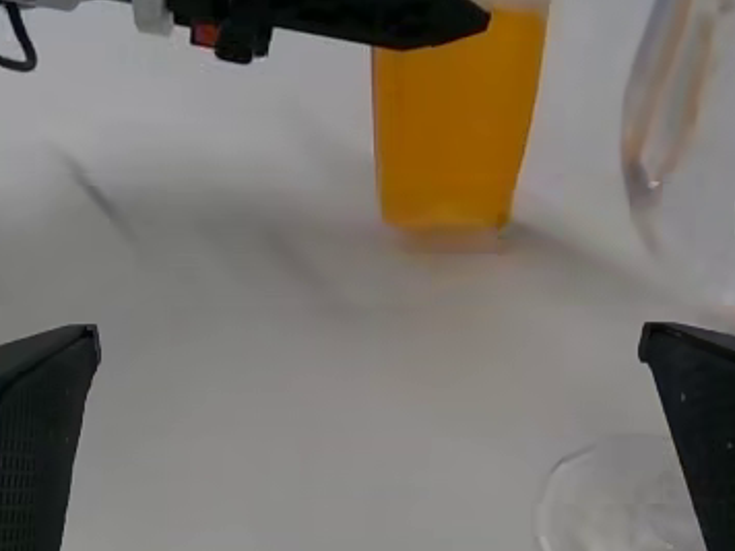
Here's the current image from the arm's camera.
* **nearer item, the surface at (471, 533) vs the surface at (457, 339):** The surface at (471, 533).
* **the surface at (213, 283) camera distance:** 30.1 cm.
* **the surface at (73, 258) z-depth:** 31.1 cm.
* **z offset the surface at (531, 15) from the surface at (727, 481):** 20.0 cm.
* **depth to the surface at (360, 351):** 27.4 cm.
